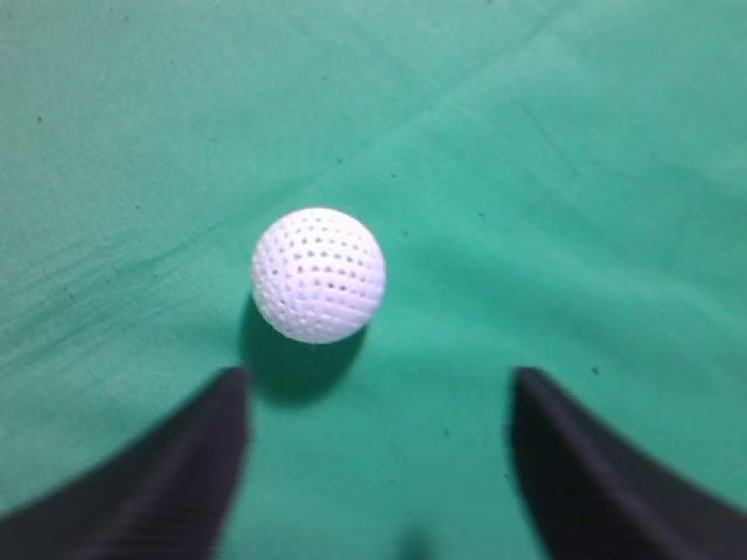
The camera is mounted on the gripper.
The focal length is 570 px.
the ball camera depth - 15.5 cm
